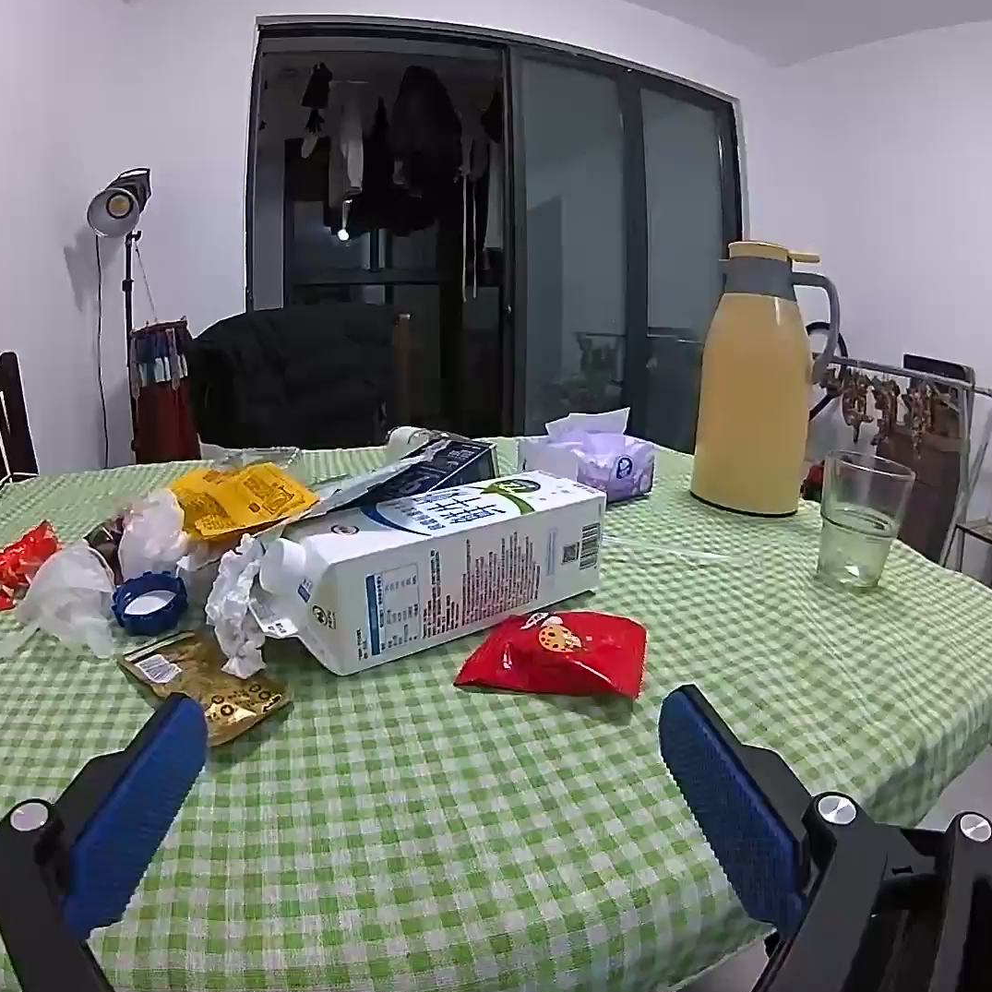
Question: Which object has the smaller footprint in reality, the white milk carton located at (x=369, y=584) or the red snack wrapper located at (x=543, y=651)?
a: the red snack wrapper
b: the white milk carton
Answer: a: the red snack wrapper

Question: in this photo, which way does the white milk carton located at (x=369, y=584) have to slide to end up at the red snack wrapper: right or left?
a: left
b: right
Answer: b: right

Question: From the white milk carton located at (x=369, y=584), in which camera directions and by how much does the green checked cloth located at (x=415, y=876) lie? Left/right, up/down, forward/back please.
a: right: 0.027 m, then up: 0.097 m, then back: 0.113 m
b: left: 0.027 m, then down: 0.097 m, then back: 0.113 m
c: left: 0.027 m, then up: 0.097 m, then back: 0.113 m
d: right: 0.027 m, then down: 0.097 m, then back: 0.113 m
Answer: d: right: 0.027 m, then down: 0.097 m, then back: 0.113 m

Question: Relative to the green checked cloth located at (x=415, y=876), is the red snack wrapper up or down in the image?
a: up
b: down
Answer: a: up

